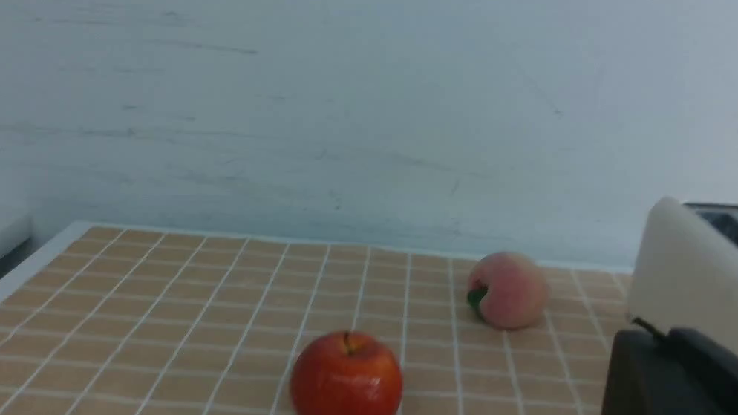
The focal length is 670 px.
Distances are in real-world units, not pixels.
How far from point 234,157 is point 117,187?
0.134 meters

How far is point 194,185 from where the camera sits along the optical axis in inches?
28.67

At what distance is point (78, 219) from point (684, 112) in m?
0.650

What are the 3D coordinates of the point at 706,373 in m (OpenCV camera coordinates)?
(0.048, 0.024, 0.095)

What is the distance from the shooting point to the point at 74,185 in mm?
737

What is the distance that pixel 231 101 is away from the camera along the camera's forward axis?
2.267 ft

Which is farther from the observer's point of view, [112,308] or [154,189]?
[154,189]

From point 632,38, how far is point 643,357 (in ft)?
2.007

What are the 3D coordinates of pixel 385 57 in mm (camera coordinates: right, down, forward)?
(17, -149, 663)

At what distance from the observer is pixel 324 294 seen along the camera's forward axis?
62.9 cm

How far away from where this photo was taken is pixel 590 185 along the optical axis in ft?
2.292

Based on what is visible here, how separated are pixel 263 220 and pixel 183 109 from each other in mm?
143

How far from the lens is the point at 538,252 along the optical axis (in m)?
0.730

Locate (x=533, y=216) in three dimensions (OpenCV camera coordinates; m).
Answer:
(0.177, 0.010, 0.715)

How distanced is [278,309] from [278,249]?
0.398 feet

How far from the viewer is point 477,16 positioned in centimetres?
64.3

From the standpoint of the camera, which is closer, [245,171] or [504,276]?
[504,276]

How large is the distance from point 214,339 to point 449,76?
335 mm

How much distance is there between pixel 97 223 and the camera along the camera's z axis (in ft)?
2.415

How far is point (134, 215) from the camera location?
74.7 cm
